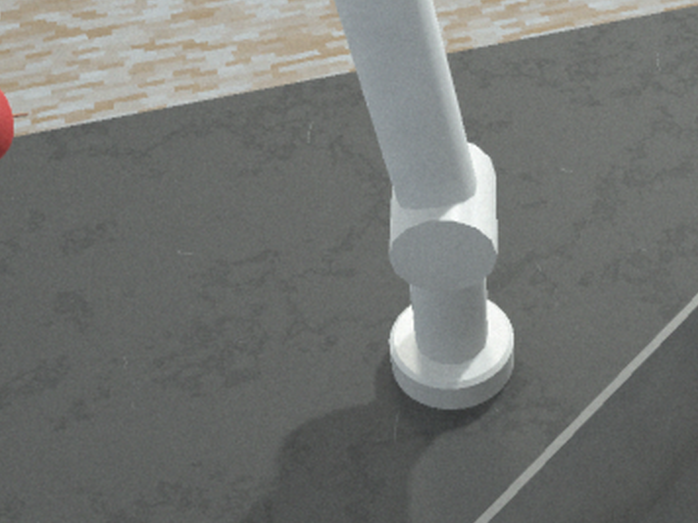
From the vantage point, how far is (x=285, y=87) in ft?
4.469

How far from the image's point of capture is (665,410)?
0.903 metres

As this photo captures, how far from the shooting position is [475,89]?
4.385ft

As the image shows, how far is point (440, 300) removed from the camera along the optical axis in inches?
39.83

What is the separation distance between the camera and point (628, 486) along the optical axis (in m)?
0.924

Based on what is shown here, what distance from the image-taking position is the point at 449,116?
0.894 meters

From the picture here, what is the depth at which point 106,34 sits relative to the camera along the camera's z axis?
9.074ft

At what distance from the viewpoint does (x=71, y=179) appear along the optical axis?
4.266ft

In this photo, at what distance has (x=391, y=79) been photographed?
854 mm
